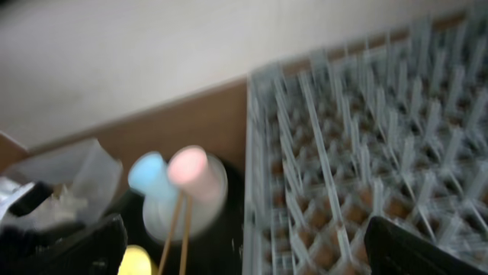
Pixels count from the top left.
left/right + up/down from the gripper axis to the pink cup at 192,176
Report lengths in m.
left by 0.085, down by 0.162
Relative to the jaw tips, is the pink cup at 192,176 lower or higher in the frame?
higher
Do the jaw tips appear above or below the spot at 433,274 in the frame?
above
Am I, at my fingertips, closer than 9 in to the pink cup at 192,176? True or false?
false
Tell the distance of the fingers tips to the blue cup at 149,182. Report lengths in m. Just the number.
0.390
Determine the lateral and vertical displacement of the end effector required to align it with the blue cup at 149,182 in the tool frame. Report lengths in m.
left by 0.168, down by 0.189
